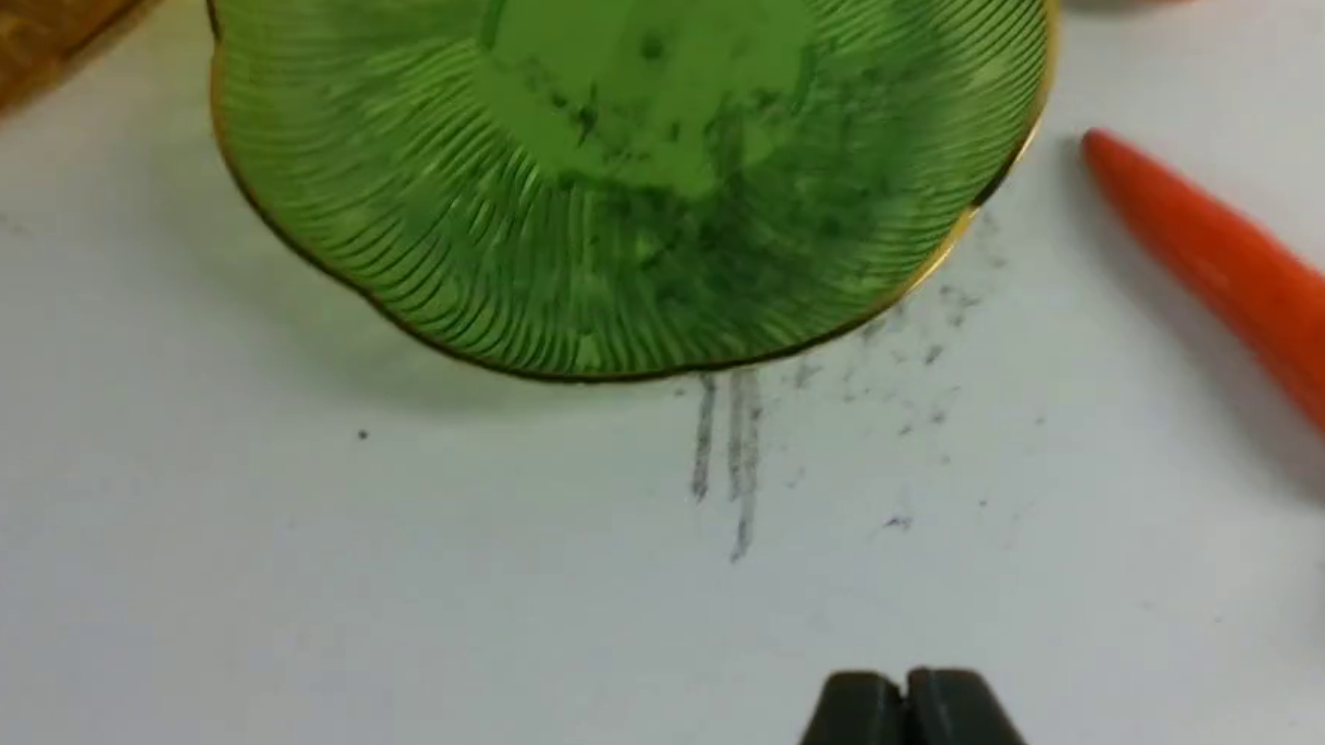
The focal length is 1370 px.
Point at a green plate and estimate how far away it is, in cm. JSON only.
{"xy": [630, 85], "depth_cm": 43.2}
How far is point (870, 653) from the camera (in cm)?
38.8
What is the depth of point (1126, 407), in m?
0.405
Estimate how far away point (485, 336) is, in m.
0.385
